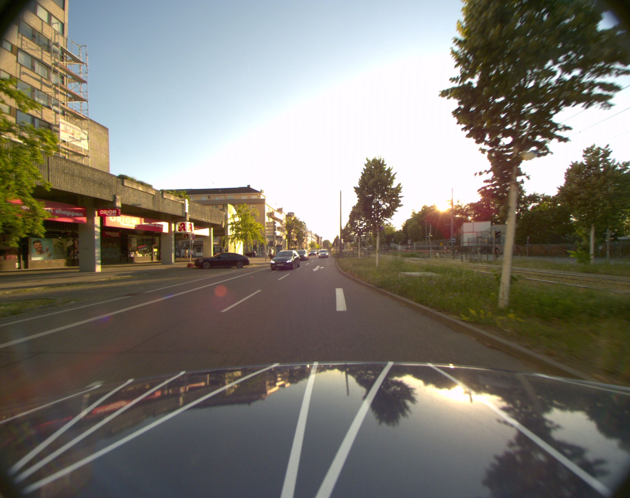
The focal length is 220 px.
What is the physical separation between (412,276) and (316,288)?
3877mm

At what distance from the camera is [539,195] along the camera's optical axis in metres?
57.8

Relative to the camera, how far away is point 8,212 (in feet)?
20.5

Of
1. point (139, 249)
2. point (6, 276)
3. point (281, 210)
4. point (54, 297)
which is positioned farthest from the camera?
point (281, 210)

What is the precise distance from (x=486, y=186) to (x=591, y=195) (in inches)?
584

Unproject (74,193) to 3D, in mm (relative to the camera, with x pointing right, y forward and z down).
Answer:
(-13795, 12640, -3297)

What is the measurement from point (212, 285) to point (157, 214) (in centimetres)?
1618

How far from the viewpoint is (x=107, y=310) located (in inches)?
272

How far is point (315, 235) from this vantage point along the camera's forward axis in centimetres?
5923

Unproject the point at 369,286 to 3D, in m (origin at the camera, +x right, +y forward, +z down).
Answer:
(1.88, 7.76, 1.21)

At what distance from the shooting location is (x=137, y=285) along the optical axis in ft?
37.4

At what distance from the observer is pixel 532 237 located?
144ft

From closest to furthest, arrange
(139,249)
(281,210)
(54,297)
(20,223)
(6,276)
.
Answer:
(20,223) → (54,297) → (6,276) → (139,249) → (281,210)

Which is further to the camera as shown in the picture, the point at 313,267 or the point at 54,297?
the point at 313,267

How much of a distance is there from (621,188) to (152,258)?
3956 cm

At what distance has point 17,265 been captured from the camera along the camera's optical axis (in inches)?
600

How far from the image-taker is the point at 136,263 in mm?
24249

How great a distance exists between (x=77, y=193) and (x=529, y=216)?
59.4 m

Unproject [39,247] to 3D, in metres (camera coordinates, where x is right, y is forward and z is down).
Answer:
(-21.05, 16.81, -0.32)

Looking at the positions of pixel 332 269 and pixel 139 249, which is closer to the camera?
pixel 332 269

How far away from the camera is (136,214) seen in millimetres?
22456

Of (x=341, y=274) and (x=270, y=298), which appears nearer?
(x=270, y=298)

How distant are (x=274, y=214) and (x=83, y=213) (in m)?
50.1
